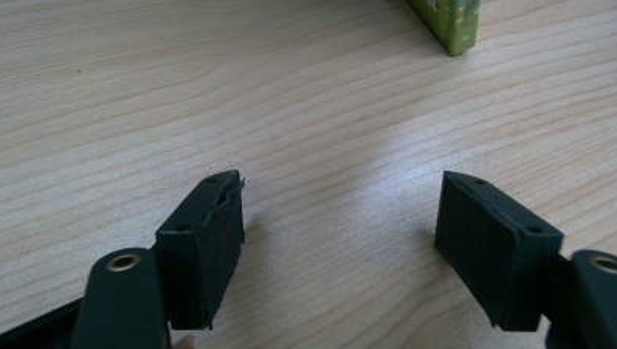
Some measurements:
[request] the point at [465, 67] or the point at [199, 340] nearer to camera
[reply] the point at [199, 340]
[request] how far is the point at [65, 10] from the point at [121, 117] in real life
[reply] 0.081m
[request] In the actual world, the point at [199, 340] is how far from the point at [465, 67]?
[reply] 0.141m
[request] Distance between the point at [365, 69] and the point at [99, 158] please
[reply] 0.108m
